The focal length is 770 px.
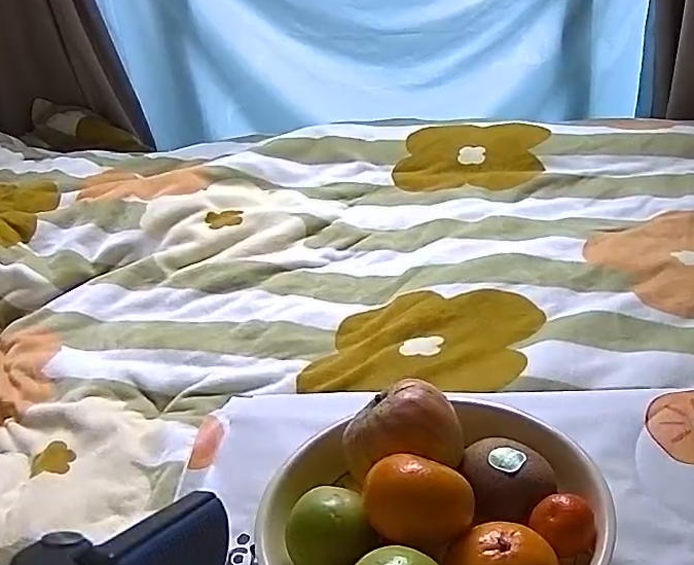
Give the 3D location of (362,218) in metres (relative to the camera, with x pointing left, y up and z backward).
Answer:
(-0.023, 0.100, -1.210)

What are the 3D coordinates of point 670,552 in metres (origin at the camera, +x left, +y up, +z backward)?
(-0.182, -0.155, -0.392)

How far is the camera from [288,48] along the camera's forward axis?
169.3 cm

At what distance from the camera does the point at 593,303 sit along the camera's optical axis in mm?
915

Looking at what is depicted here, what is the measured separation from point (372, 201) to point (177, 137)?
76.1cm

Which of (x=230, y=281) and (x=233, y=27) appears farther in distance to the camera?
(x=233, y=27)

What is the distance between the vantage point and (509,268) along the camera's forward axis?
39.84 inches

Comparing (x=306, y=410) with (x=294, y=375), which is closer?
(x=306, y=410)

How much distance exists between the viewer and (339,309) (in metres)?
1.009

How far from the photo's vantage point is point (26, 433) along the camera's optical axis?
33.60 inches

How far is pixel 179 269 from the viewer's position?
1.132 m

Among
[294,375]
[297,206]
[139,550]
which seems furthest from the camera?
[297,206]

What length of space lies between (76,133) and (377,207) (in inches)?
33.74

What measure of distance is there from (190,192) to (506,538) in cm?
101.9

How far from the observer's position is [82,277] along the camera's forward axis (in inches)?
45.11

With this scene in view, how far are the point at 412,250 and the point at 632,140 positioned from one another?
0.508 metres

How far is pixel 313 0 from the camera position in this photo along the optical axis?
5.370ft
